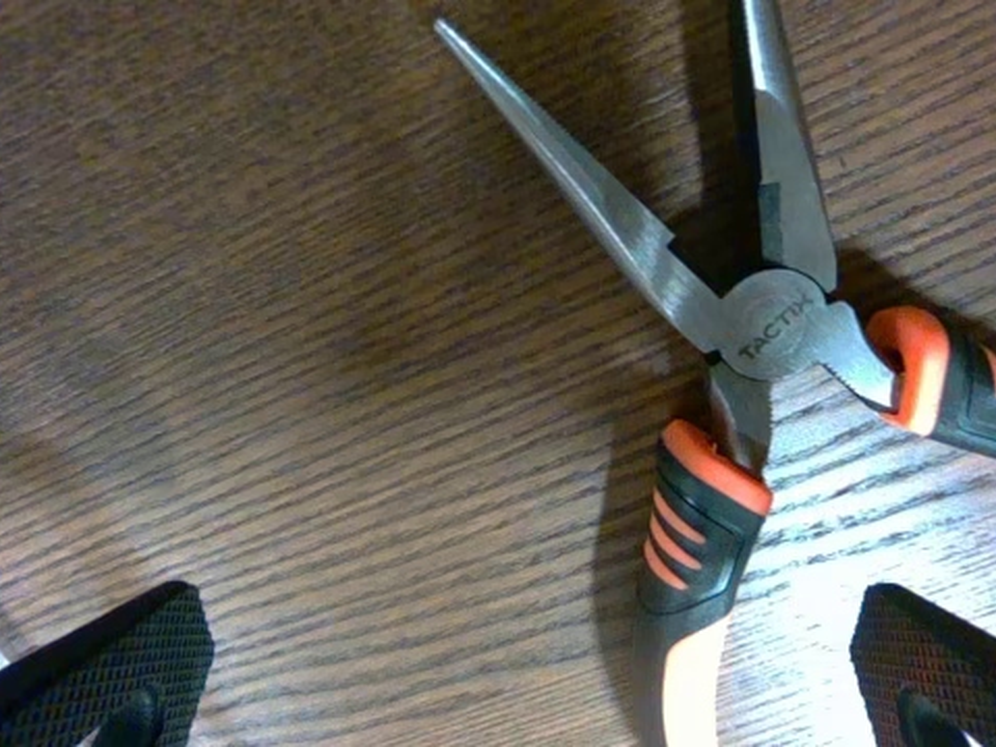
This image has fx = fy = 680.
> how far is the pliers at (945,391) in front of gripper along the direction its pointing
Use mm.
12
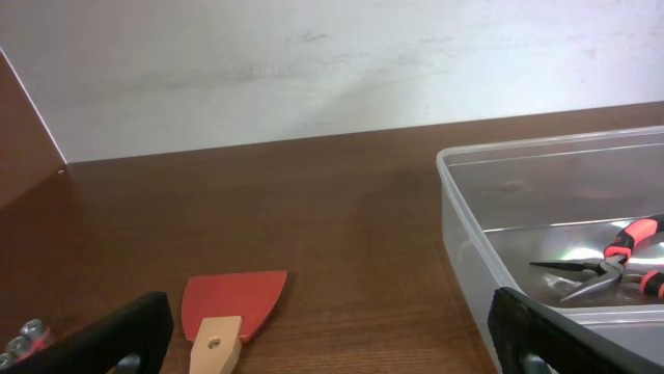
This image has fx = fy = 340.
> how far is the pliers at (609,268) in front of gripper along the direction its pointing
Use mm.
152
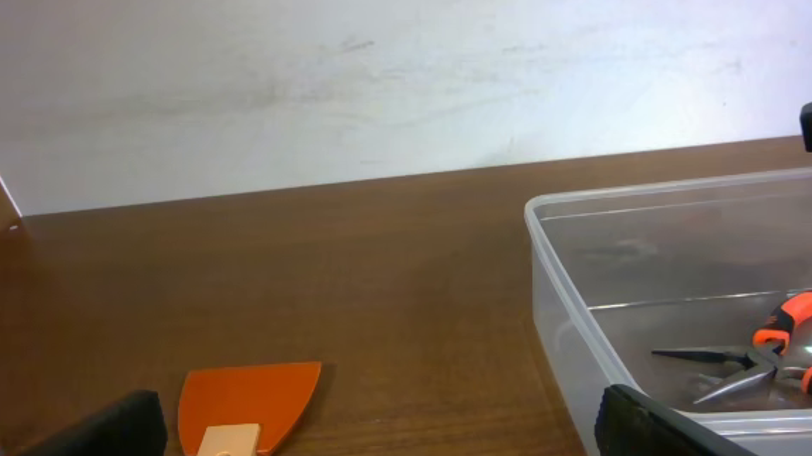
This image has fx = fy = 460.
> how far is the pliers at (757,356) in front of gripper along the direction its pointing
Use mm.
154
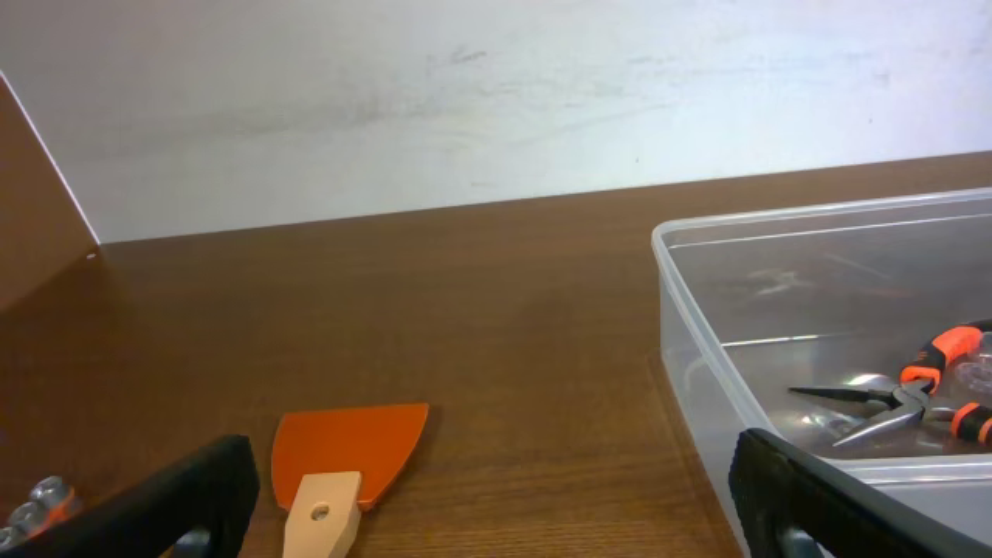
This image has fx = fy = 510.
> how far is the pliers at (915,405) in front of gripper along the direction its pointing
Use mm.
147
